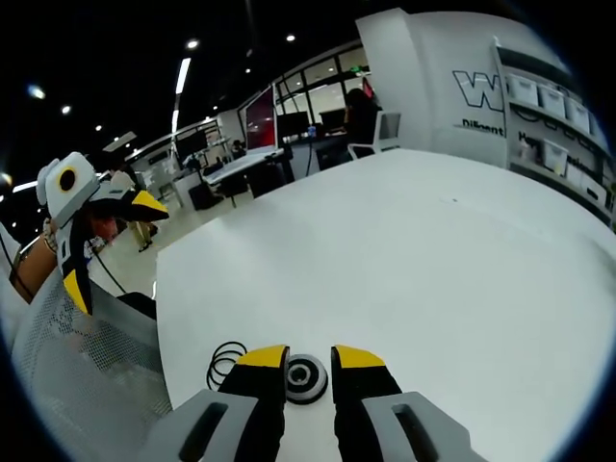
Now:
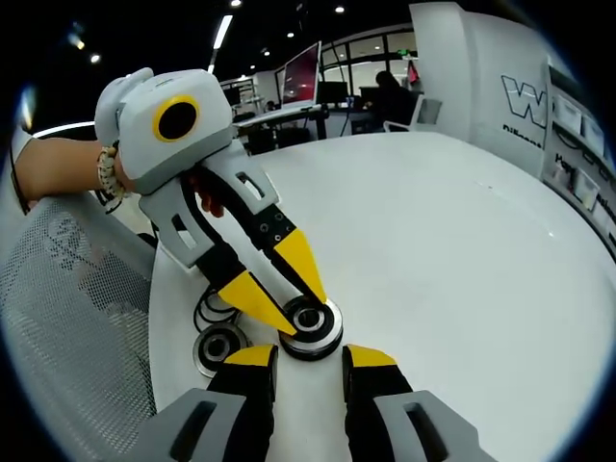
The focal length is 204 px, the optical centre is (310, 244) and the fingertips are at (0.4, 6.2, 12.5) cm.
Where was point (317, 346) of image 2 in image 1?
[309, 393]
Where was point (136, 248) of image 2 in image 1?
[137, 320]
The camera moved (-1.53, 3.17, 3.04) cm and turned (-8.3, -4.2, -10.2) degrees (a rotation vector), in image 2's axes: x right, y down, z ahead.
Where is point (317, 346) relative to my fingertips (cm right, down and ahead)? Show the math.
Same point in image 1: (309, 393)
Lens distortion: too large to triangulate
Depth by eye ~ 11.1 cm
Right of the camera ~ 0.4 cm
Down from the camera ~ 6.0 cm
From the fingertips = (right, down, depth) - fingertips = (0.4, 6.0, 11.1) - (0.4, 6.2, 12.5) = (0.0, -0.2, -1.4) cm
If I closed now, would that point be between the fingertips? yes
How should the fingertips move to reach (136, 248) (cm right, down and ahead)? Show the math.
Same point in image 1: (137, 320)
Lens distortion: too large to triangulate
Depth by eye ~ 20.7 cm
Right of the camera ~ -24.3 cm
Down from the camera ~ 0.5 cm
From the fingertips = (right, down, depth) - fingertips = (-24.3, 0.5, 20.7) - (0.4, 6.2, 12.5) = (-24.7, -5.7, 8.2) cm
If I closed now, would that point be between the fingertips? no
